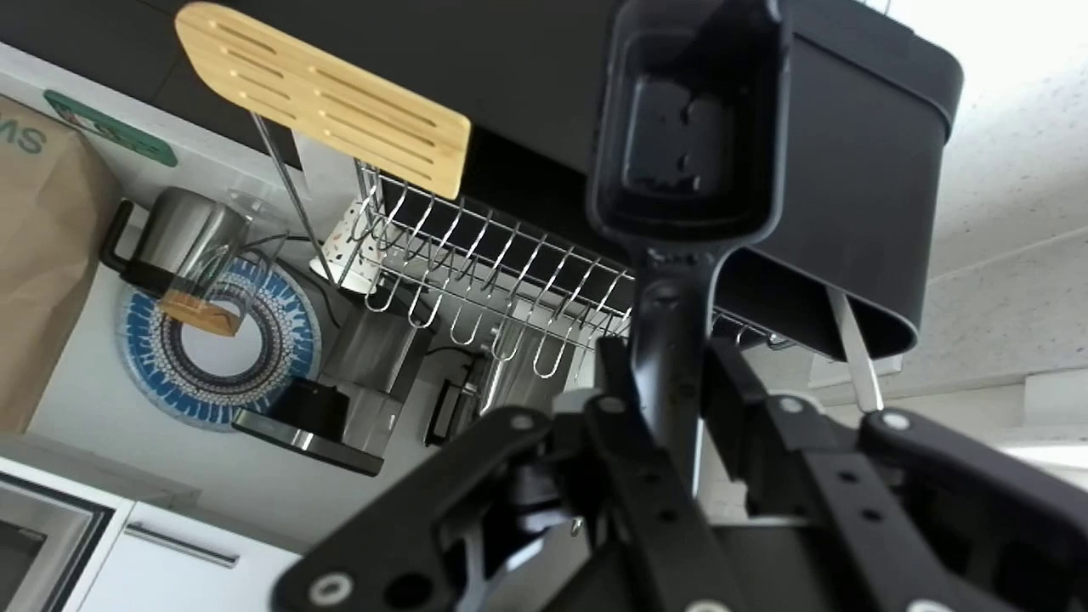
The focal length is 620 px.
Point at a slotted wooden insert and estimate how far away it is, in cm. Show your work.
Position in the image: (262, 69)
Endpoints: (177, 30), (464, 162)
Size in pixels = √((464 - 177)² + (162 - 30)²) = 316 px
Physical size ≈ 10.9 cm
Distance = focal length × physical size / size in pixels = 620 × 10.9 / 316 = 21.4 cm
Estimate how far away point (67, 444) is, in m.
1.209
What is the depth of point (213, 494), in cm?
127.7
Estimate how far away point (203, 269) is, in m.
0.982
